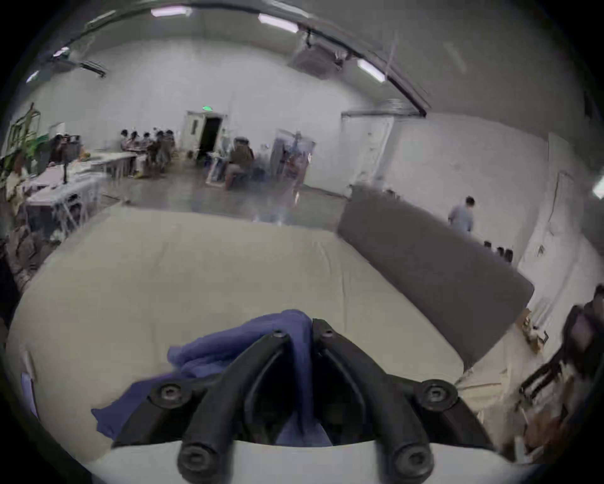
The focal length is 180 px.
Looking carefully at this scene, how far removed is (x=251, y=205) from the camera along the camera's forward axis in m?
3.318

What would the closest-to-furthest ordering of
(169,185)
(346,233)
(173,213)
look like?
(173,213) → (346,233) → (169,185)

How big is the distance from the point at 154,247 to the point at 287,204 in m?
3.706

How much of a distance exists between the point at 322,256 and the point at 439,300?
74.2 centimetres

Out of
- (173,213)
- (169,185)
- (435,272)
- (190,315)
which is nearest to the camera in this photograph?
(190,315)

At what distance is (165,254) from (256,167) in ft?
18.479

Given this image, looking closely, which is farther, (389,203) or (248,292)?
(389,203)

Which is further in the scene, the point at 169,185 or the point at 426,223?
the point at 169,185

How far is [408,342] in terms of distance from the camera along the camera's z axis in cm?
60.6

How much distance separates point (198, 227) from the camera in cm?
97.5

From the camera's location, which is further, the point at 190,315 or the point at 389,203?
the point at 389,203

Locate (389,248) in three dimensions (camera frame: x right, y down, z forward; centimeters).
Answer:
(56.8, 3.8, 108.3)

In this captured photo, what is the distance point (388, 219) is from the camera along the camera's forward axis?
3.652ft

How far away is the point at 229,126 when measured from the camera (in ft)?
17.298

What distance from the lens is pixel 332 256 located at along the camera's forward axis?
1.154 meters

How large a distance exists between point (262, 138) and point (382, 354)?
715.6 centimetres

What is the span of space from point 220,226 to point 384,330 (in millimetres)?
1080

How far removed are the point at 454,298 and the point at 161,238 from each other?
1.526 m

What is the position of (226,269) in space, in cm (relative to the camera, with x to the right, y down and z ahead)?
(-32.9, 11.7, 73.2)

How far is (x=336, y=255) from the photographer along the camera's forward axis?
118.5 cm

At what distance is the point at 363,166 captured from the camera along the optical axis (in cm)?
760.4

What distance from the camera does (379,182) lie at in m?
7.264

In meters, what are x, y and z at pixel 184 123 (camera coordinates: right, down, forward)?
(-4.190, -4.231, 4.524)
